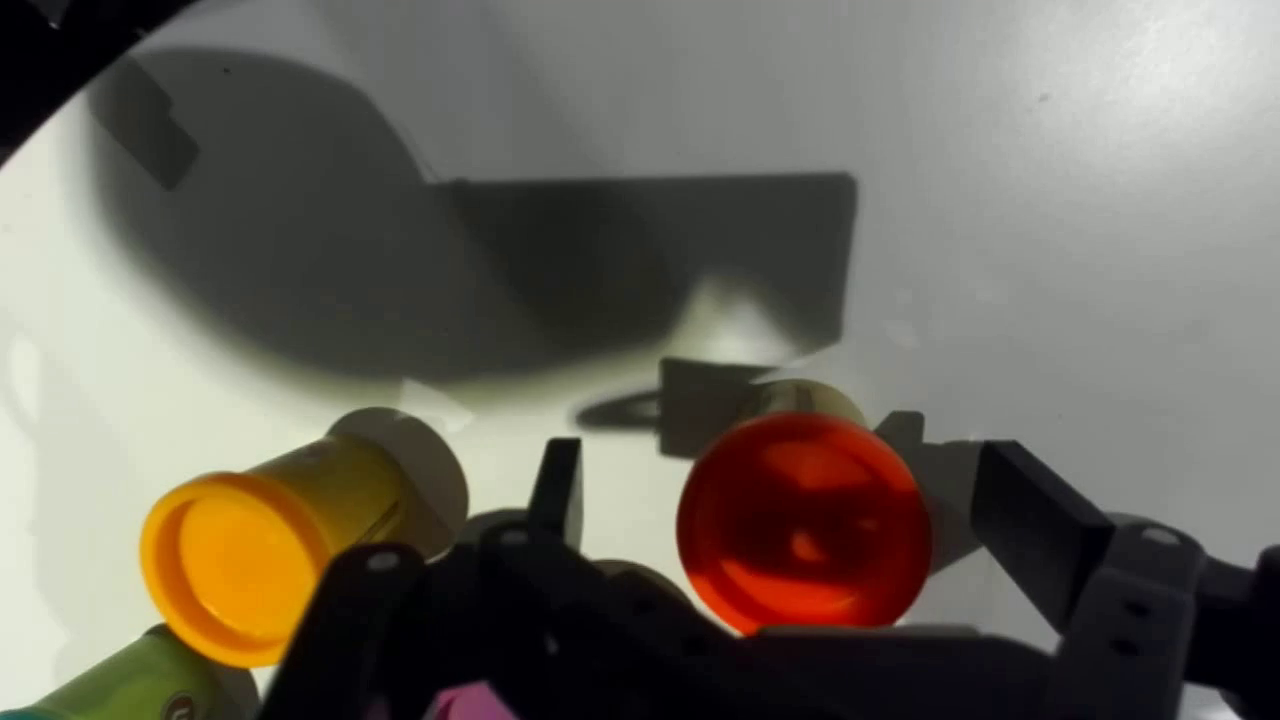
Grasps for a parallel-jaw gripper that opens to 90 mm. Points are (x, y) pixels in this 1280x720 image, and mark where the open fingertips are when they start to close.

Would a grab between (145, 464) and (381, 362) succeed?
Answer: No

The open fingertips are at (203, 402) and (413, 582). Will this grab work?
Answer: Yes

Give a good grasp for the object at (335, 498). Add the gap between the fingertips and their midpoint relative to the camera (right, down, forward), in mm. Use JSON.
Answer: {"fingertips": [[220, 421], [374, 616]], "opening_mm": 70, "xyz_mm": [-98, 45, 209]}

